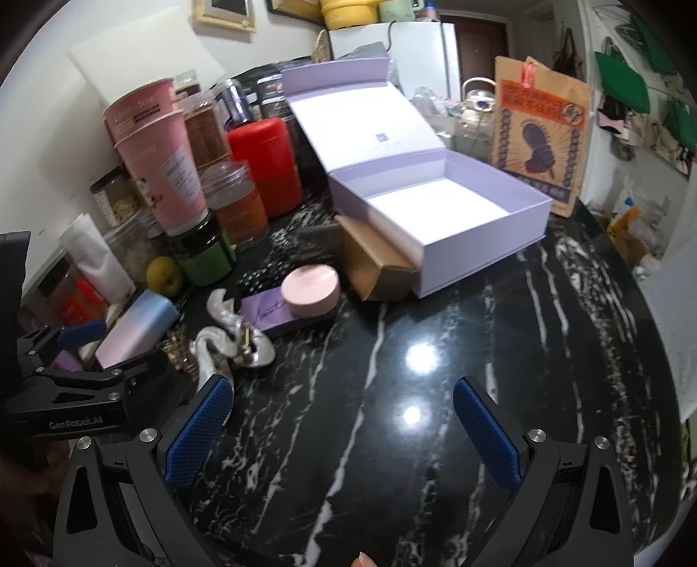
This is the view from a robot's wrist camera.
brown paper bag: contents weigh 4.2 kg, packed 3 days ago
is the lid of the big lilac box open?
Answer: yes, it's open
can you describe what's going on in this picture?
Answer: a gripper with blue pads is reaching over a shiny black table with white veins. there's a cluster of jars, pink cups and other small things on the left, and an open lilac box and a paper bag toward the back. some green items hang on the wall at the right.
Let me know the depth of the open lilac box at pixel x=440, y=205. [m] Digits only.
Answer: 0.360
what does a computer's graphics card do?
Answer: it handles drawing images and video so they can be shown on the screen.
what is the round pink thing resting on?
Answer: it's on top of a flat purple box.
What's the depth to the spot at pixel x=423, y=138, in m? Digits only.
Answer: 0.392
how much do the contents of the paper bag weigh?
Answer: 4.2 kg
